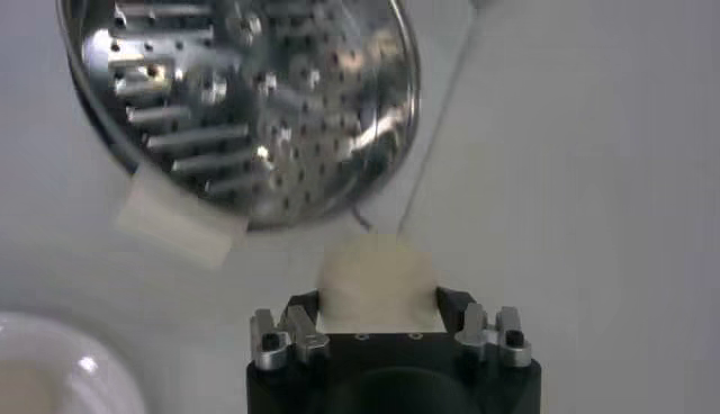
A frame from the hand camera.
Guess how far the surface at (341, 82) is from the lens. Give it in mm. Around 406 mm
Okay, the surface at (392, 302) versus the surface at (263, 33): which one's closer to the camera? The surface at (392, 302)
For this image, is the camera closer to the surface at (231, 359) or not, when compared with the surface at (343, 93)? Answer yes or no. No
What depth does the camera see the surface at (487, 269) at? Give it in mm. Around 467 mm
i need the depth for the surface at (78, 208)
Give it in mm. Around 397 mm
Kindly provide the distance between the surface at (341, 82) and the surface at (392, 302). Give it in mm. Around 270 mm
